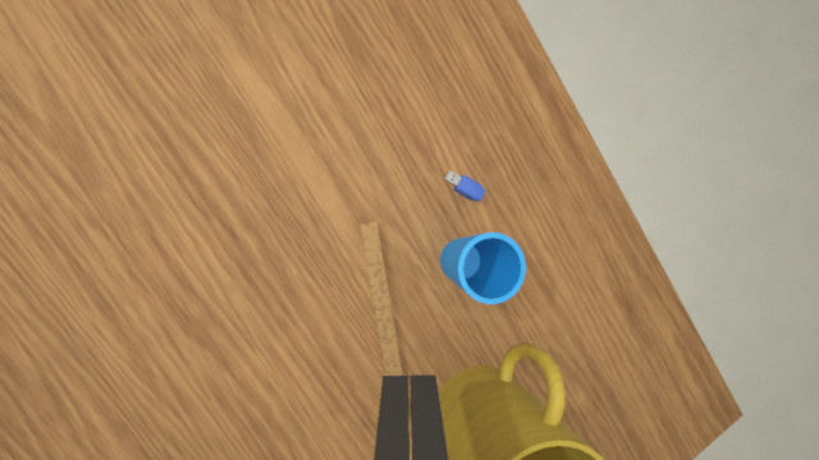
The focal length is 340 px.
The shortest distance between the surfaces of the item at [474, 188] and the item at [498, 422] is 12 centimeters.
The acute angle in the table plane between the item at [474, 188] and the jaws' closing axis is 29°.
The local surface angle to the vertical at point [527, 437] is 0°.
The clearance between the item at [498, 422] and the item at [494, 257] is 4 centimeters.
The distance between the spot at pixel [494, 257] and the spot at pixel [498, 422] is 11 centimeters.
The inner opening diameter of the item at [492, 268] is 4 centimeters.
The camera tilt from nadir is 10°.
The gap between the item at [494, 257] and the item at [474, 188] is 3 centimeters.
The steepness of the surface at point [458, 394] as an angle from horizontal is 90°.
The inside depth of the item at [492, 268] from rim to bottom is 6 centimeters.
